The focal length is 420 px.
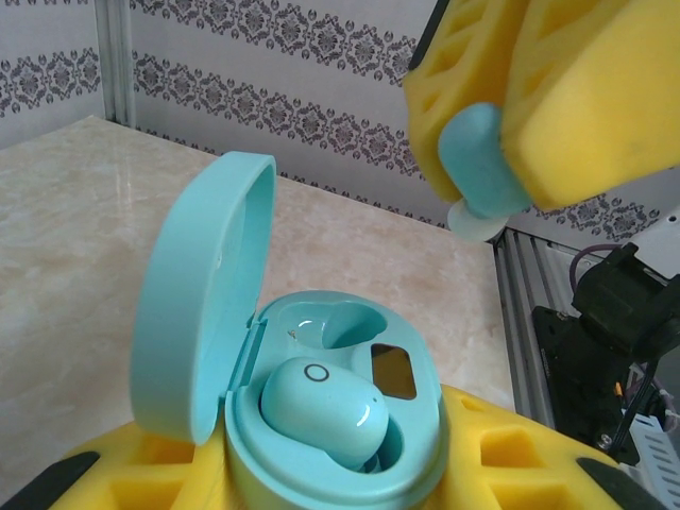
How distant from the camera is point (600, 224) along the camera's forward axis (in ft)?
2.20

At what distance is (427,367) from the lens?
91 mm

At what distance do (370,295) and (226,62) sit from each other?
0.47m

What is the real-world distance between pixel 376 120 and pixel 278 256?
305mm

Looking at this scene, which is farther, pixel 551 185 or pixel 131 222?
pixel 131 222

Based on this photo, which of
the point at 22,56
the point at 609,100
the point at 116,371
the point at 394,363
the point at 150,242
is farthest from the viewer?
the point at 22,56

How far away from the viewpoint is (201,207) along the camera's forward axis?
2.58 inches

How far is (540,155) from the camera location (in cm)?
6.6

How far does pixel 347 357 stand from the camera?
3.60 inches

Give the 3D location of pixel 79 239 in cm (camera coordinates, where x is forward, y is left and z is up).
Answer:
(45.8, 28.1, 2.1)

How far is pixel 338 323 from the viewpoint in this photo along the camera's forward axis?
10.8 centimetres

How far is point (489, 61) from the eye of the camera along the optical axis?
85 millimetres

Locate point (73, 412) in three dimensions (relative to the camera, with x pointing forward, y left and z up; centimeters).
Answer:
(30.7, 19.2, -11.5)

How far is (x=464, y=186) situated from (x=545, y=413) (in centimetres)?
41.2

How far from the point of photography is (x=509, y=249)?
65.9 centimetres

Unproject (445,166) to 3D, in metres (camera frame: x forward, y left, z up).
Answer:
(0.076, -0.021, 0.017)

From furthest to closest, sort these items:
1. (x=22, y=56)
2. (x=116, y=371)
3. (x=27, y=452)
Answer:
1. (x=22, y=56)
2. (x=116, y=371)
3. (x=27, y=452)

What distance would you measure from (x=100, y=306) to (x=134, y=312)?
32 mm

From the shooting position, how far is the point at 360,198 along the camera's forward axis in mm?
751

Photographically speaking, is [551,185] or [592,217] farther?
[592,217]

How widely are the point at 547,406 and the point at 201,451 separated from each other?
43.5cm

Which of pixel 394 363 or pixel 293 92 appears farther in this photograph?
pixel 293 92

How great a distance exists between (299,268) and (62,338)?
0.819ft
